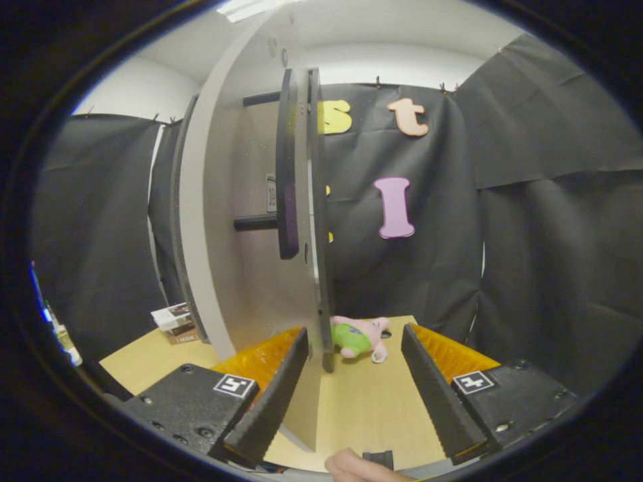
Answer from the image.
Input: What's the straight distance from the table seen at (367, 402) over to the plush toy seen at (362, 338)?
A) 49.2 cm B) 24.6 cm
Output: B
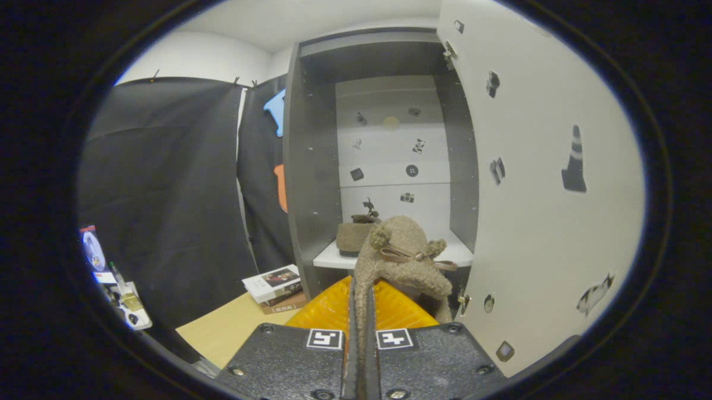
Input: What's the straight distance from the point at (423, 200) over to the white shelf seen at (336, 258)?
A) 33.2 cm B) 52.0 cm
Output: A
